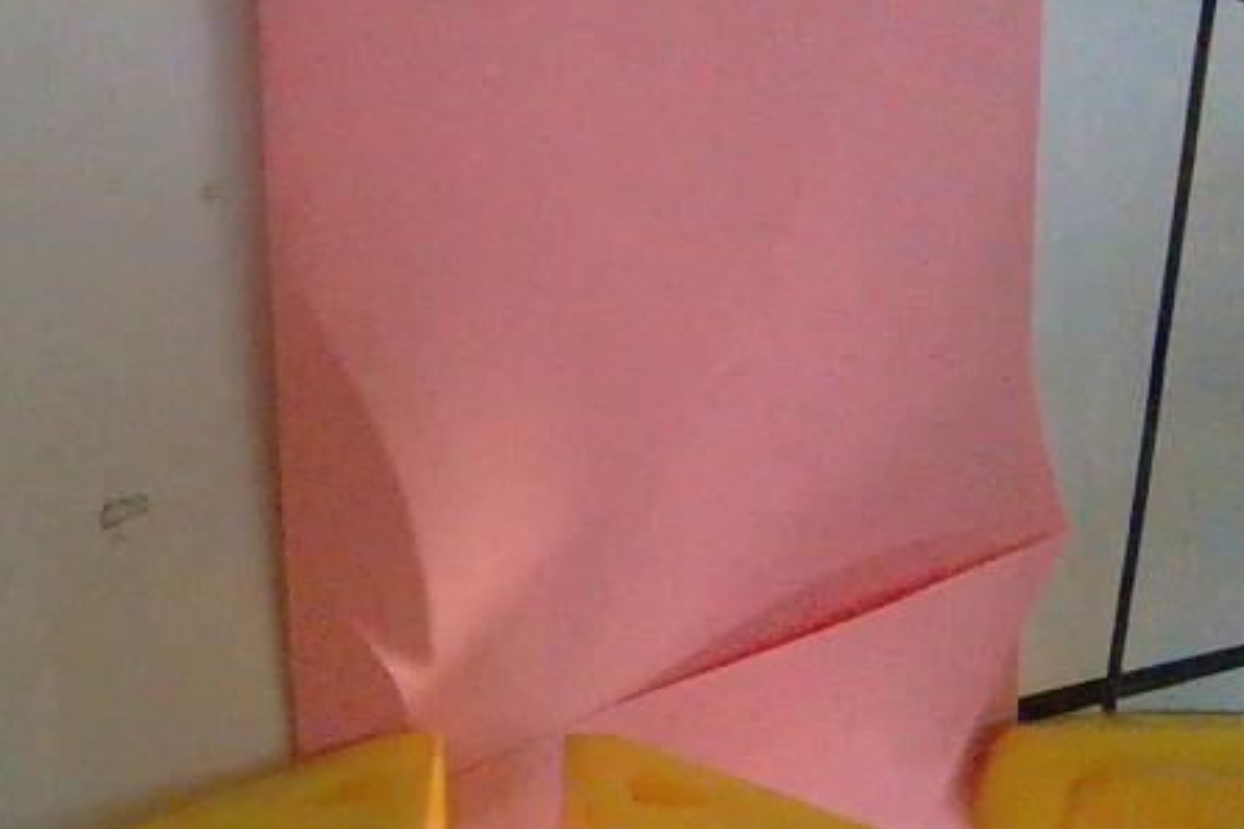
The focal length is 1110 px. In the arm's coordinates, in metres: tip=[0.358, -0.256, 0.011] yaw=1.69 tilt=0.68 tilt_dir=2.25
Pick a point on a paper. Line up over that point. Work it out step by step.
Paper: at (651, 210)
Spot straight below the gripper: (475, 773)
Offset right in the image ≈ 0.019 m
Offset up in the image ≈ 0.048 m
Image right, in the arm's axes = (cos(yaw), sin(yaw)) = (cos(1.69), sin(1.69)) = (-0.119, 0.993)
Image up, in the arm's axes = (-sin(yaw), cos(yaw)) = (-0.993, -0.119)
Move = offset right * image right + offset up * image up = 0.019 * (-0.119, 0.993) + 0.048 * (-0.993, -0.119) = (-0.050, 0.013) m
New position = tip + move = (0.358, -0.256) + (-0.050, 0.013) = (0.308, -0.243) m
Length of the move = sqrt((-0.050)^2 + 0.013^2) = 0.052 m
Lined up to begin with (within 0.02 m)? 0.052 >= 0.02, so no
